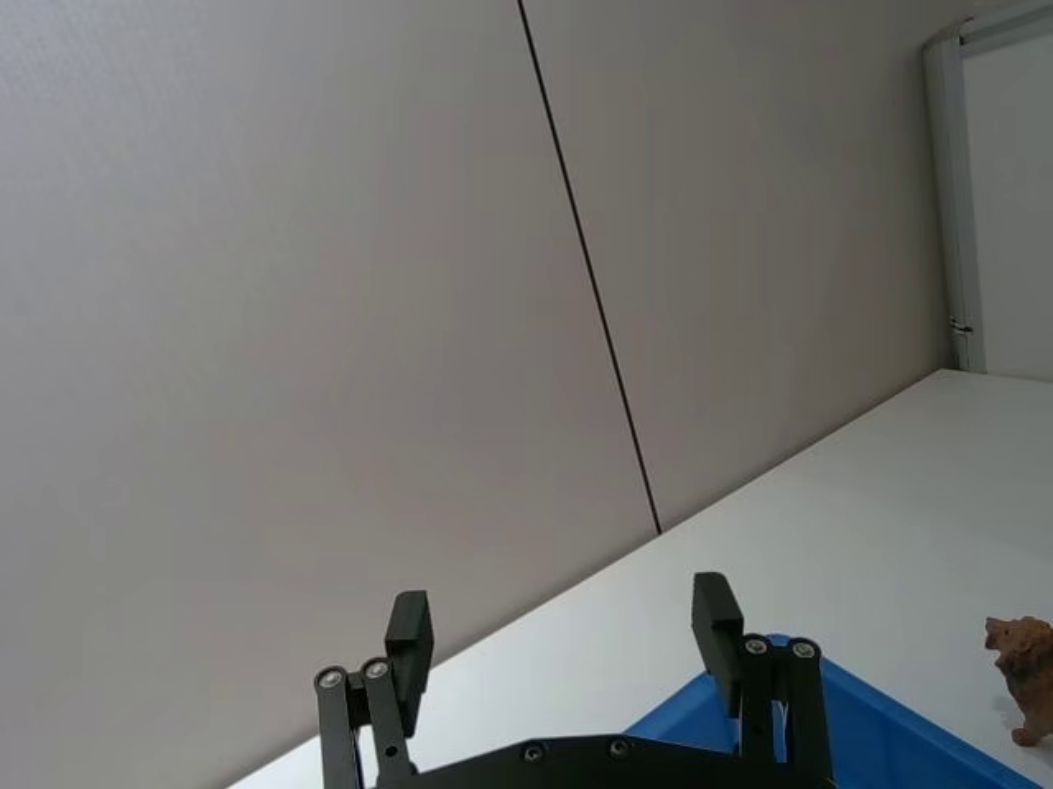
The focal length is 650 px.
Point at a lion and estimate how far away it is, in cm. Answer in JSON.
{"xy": [1024, 656], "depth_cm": 31.2}
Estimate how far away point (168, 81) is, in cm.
39.4
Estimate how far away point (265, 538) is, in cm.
46.1
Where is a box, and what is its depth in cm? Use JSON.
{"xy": [856, 742], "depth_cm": 31.6}
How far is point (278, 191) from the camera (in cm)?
43.0
